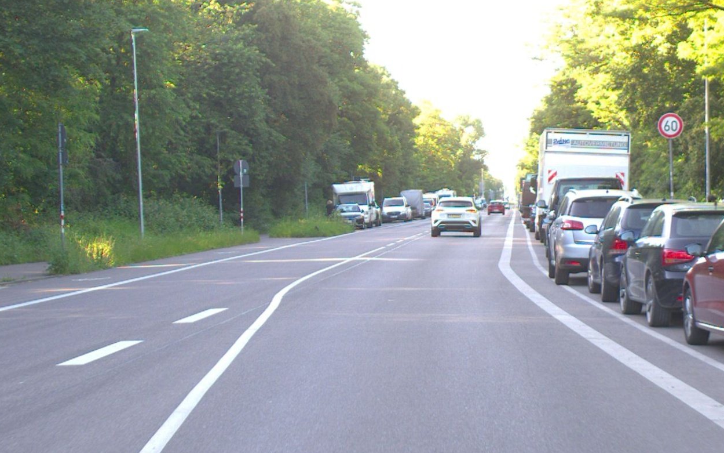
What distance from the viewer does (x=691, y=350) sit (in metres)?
19.2

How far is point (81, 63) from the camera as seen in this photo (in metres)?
62.1

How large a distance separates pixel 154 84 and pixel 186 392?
6472cm

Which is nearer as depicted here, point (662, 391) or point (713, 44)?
point (662, 391)

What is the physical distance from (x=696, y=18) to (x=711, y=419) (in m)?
49.1

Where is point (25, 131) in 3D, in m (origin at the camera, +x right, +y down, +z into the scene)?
(-9.83, -2.74, 58.41)

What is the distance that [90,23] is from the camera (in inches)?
2296

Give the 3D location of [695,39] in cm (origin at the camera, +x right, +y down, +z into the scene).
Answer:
(1229, -682, 7287)

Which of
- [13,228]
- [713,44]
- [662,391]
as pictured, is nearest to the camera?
[662,391]

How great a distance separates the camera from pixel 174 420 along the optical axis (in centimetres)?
1354

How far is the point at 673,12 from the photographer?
61308 millimetres

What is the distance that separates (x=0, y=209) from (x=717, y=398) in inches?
1845

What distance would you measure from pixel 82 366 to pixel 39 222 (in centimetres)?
4808

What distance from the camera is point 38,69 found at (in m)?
67.5

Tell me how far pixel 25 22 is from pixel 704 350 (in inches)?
1610

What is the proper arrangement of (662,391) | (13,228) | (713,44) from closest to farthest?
(662,391) < (13,228) < (713,44)

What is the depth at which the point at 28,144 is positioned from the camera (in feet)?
192

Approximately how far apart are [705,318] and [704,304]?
15 cm

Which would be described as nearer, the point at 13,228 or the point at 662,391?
the point at 662,391

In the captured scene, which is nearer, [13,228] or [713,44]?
[13,228]

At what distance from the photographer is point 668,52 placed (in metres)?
73.9

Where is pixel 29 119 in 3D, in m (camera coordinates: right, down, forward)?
(-10.11, -3.22, 60.59)

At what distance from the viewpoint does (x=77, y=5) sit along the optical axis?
59343 mm
